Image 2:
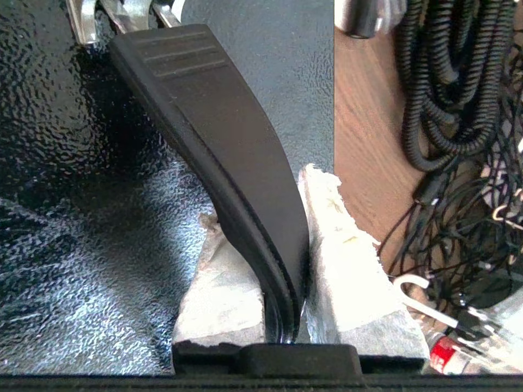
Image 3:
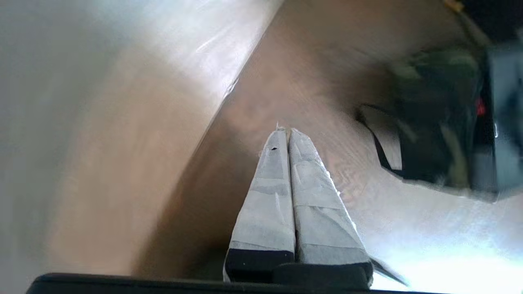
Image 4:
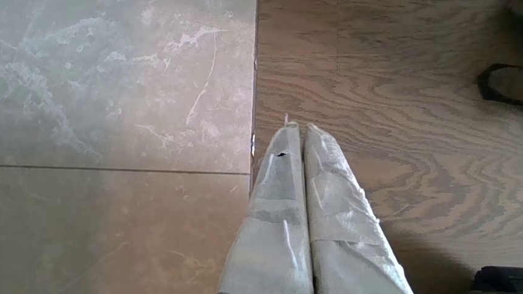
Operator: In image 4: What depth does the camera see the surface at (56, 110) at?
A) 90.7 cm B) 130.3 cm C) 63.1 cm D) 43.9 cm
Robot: C
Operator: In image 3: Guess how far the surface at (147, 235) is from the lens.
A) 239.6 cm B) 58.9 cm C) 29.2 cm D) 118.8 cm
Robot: B
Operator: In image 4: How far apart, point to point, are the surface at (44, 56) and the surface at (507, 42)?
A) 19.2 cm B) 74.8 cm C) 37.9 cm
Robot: B
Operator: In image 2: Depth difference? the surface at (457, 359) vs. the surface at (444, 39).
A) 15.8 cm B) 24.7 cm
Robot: B
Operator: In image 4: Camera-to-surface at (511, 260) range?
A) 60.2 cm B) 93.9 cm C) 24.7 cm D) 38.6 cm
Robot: A
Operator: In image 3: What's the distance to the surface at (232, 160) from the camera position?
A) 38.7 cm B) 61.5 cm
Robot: B
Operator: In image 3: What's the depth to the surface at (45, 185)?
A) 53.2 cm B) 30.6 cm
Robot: A
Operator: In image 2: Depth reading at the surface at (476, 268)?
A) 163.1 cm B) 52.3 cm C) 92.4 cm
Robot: C
